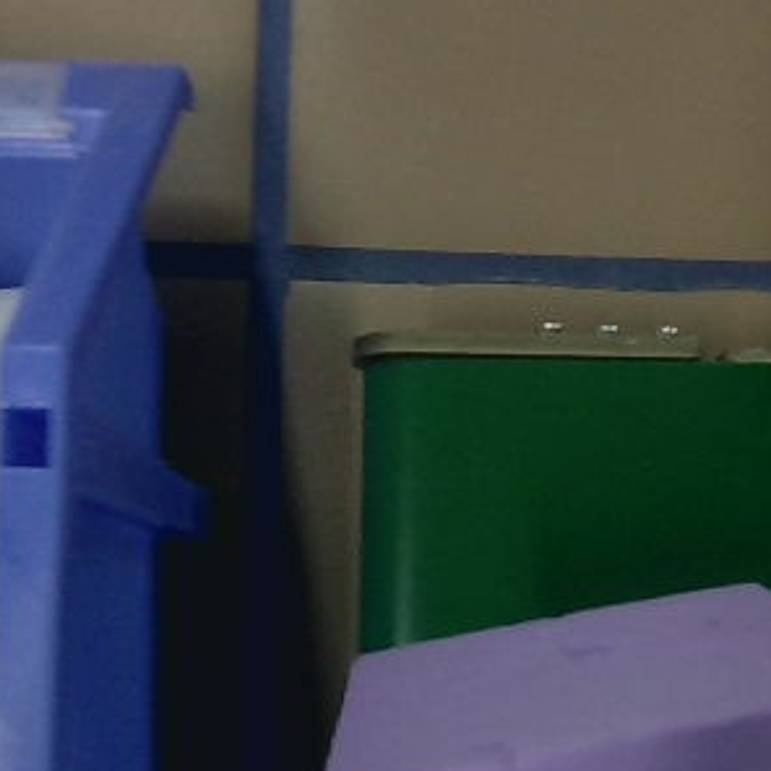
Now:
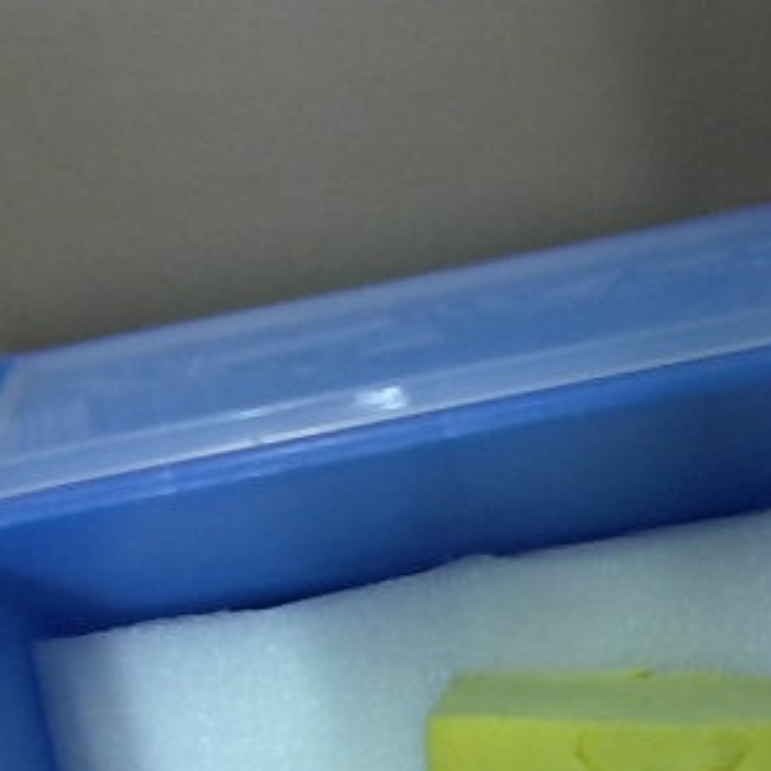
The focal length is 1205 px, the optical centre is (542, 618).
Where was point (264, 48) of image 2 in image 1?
out of view
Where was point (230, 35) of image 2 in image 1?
out of view
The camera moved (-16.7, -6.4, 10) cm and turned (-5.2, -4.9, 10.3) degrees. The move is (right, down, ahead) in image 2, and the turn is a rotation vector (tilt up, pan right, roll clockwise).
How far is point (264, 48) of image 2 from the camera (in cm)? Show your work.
In image 1: out of view, so can't triangulate
Depth: about 23.5 cm
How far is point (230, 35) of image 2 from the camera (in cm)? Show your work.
In image 1: out of view, so can't triangulate
Depth: about 23.5 cm
